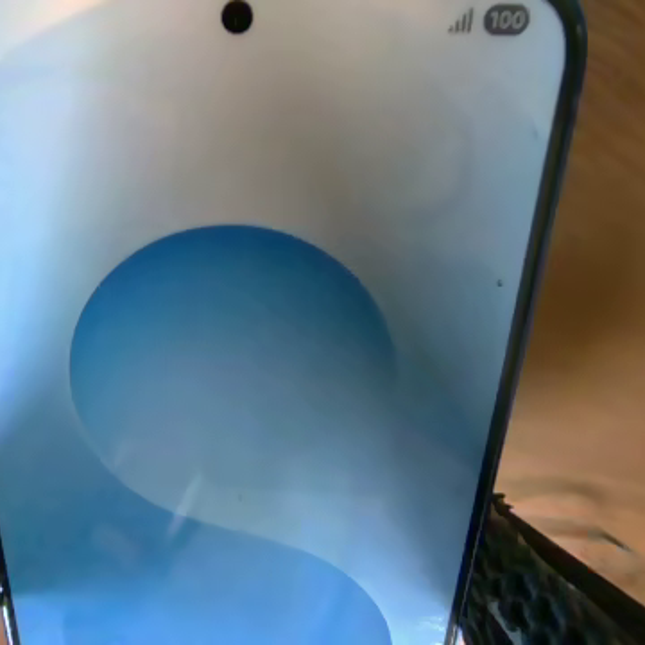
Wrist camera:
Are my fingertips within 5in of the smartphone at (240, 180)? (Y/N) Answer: Y
